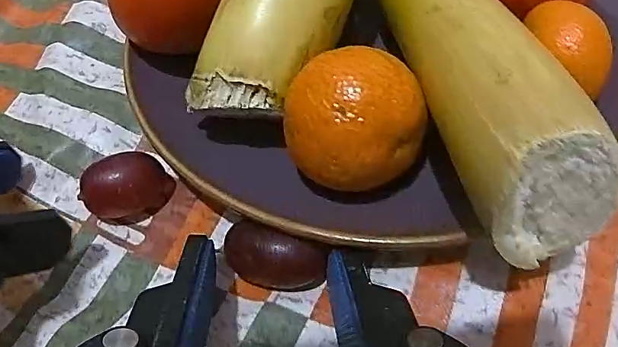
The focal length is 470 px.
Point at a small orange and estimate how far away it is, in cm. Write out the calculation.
Position in the image: (354, 105)
Edges: (355, 46), (355, 191)
Size in the image = 191 − 46 = 145 px
True size ≈ 3.6 cm
Depth = focal length × true size / size in the image = 470 × 3.6 / 145 = 11.7 cm
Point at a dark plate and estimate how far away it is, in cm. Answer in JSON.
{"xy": [231, 160], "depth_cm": 13.5}
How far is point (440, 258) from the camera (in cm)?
11.2
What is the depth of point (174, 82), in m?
0.156
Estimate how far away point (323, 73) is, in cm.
11.3
